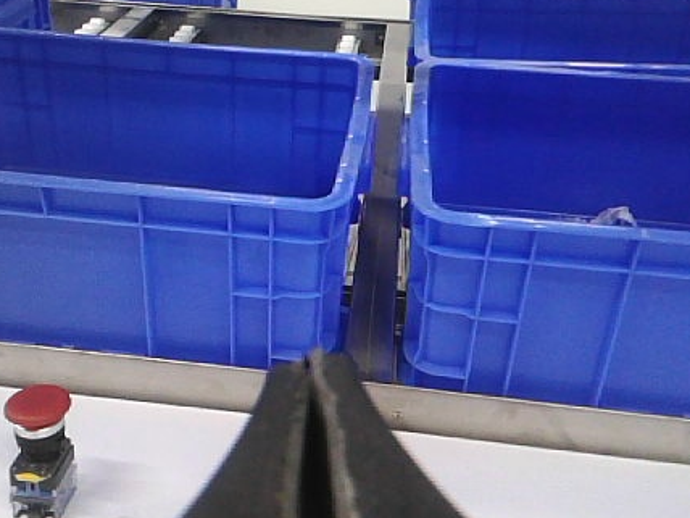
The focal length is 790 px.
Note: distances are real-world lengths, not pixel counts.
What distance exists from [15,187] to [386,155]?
1.678ft

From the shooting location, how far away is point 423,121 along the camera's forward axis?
652 mm

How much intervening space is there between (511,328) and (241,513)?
0.50 metres

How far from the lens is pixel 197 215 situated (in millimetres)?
537

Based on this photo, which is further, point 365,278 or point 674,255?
point 365,278

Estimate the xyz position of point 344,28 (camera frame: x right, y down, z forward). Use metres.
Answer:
(-0.001, -0.426, 1.447)

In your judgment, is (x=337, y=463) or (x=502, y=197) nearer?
(x=337, y=463)

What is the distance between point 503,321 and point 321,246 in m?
0.14

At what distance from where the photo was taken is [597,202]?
83.8 centimetres

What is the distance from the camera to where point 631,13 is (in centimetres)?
103.7

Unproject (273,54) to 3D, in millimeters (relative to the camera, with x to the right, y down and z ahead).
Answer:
(-72, -206, 787)

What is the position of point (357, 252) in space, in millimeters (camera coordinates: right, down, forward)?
(11, -6, 744)

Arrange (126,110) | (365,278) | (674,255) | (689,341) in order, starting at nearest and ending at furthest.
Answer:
(674,255), (689,341), (365,278), (126,110)

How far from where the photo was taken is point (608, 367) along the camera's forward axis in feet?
1.88

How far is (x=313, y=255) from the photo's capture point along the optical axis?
54.8cm

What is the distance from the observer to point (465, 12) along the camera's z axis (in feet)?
3.45

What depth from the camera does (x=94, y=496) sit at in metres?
0.51

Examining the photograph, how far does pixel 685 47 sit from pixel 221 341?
77.4cm

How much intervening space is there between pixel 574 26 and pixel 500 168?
0.33m

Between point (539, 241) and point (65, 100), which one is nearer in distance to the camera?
point (539, 241)

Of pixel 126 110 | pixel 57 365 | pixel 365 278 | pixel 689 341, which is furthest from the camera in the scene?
pixel 126 110

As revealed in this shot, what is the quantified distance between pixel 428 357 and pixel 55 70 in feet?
1.65

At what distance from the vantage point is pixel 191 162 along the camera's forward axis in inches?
33.42
